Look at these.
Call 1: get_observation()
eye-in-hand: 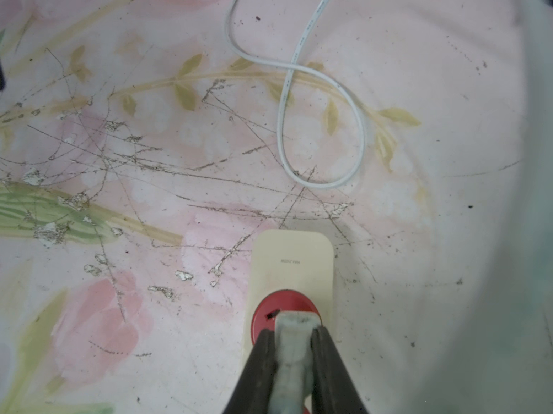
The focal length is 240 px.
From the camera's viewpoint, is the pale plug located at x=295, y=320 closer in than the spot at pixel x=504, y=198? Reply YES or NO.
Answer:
YES.
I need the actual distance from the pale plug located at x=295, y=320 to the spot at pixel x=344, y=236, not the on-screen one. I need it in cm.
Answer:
About 7.3 centimetres.
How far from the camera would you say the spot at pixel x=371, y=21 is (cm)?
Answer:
About 18.3 centimetres.
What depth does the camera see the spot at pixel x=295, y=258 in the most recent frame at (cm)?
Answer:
About 13.0 centimetres.
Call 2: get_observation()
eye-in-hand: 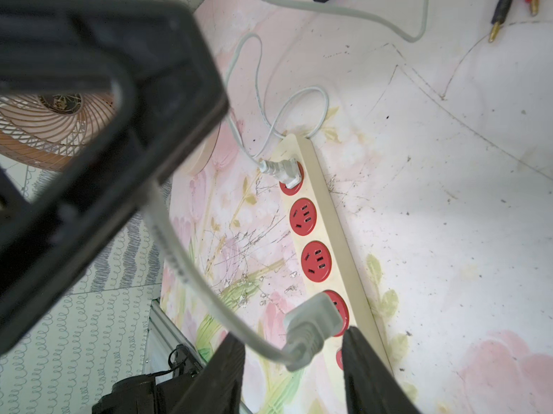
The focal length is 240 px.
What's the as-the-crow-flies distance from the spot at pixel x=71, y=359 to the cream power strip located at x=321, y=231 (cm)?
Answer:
About 67.1 centimetres.
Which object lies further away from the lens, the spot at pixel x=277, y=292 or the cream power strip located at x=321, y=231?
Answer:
The spot at pixel x=277, y=292.
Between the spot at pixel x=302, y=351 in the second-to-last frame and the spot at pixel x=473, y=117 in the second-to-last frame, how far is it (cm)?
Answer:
About 17.9 centimetres.
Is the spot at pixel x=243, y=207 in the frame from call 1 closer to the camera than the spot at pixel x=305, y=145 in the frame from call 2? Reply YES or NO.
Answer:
YES.
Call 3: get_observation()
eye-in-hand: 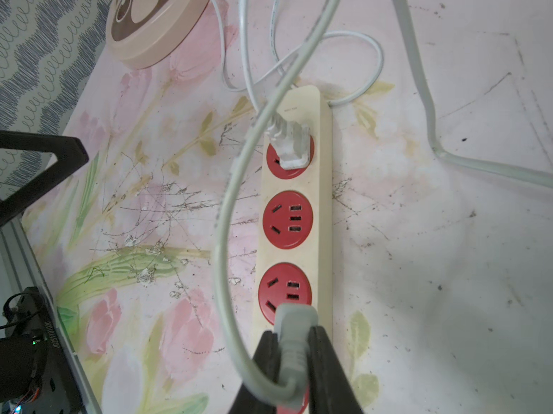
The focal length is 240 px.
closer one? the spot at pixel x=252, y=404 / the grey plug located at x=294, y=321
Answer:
The spot at pixel x=252, y=404.
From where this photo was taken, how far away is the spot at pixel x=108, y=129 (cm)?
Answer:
About 36.6 centimetres.
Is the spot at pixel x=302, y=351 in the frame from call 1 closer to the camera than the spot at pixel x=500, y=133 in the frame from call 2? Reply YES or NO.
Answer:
YES.
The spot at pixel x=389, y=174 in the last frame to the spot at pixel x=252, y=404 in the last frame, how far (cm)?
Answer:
About 14.9 centimetres.
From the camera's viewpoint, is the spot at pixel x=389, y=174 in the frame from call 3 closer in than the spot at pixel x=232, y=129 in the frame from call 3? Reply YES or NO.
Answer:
YES.
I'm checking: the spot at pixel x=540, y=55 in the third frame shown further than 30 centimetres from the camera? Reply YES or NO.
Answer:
NO.
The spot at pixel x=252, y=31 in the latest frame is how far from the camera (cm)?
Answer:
About 25.7 centimetres.
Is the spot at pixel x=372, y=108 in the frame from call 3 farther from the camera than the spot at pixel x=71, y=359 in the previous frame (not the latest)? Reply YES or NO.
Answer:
NO.
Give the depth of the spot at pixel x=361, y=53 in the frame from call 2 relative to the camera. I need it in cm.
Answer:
About 24.6 centimetres.
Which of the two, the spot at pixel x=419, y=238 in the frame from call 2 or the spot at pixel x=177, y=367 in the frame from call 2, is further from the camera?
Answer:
The spot at pixel x=177, y=367 in the frame from call 2.
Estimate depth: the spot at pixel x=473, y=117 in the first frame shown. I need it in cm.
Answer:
About 15.5 centimetres.
